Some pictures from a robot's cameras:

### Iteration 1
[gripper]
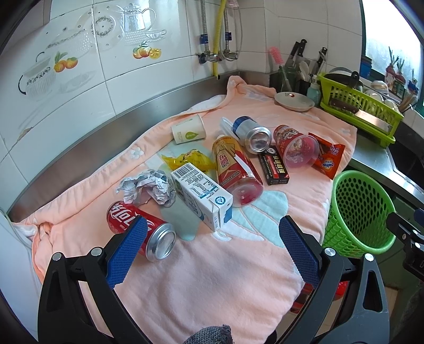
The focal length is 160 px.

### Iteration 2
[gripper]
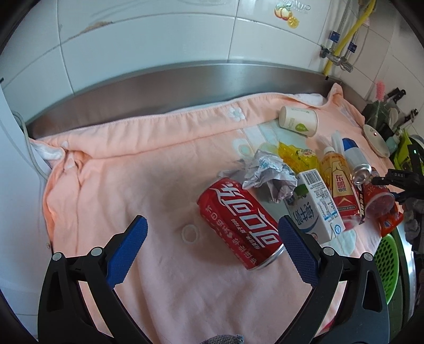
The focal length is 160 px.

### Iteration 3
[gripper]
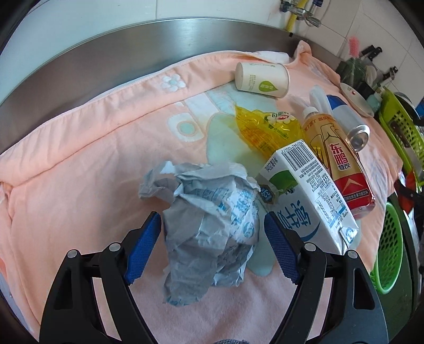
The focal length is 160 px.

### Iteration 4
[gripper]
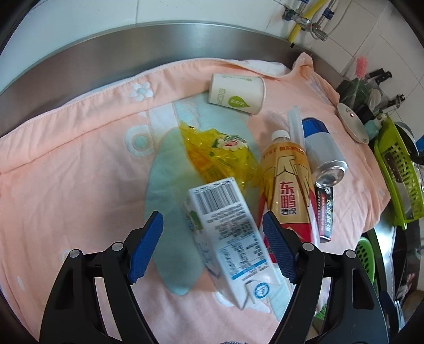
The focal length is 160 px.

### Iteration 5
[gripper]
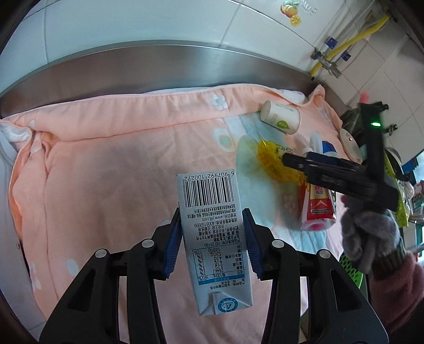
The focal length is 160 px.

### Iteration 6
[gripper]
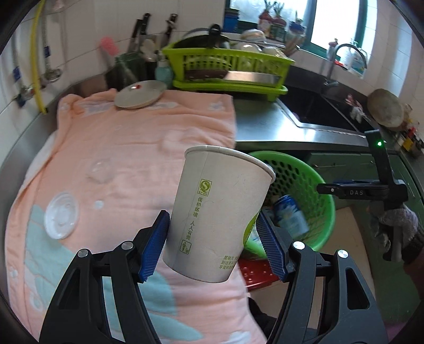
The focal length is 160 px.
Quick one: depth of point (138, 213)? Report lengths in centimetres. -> 23.2 cm
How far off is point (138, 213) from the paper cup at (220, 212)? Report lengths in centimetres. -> 19.1 cm
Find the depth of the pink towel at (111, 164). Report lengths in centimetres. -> 29.0 cm
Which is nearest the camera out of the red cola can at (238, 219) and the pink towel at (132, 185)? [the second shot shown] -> The red cola can
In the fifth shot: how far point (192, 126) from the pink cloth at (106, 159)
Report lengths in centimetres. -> 15.5 cm
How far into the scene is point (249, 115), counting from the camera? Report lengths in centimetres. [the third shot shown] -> 17.9 cm
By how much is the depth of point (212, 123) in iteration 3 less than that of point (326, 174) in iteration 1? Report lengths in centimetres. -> 10.0 cm
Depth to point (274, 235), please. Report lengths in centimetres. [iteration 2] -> 15.4 cm
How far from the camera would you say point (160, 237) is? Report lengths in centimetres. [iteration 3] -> 13.3 cm
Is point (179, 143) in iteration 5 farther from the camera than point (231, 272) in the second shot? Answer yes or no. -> Yes
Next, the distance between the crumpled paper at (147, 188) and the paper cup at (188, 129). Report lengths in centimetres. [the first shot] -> 21.8 cm
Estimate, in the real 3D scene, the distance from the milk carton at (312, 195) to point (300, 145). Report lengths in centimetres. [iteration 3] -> 4.7 cm
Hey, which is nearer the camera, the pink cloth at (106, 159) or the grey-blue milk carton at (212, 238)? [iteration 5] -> The grey-blue milk carton
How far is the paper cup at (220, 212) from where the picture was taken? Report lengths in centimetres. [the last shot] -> 9.0 cm
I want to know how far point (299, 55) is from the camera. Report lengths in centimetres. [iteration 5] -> 37.0 cm
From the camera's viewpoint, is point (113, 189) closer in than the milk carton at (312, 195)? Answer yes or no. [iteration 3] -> No
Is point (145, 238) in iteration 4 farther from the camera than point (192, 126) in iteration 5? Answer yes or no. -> No
